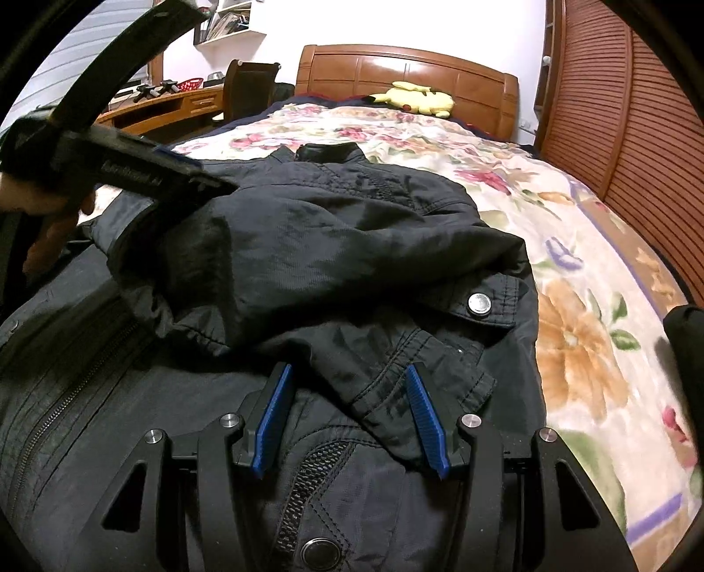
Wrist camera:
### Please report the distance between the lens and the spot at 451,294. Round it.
15 centimetres

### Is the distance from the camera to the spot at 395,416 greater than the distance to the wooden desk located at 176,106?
no

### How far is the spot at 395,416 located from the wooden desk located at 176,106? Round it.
179 centimetres

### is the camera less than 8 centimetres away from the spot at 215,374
no

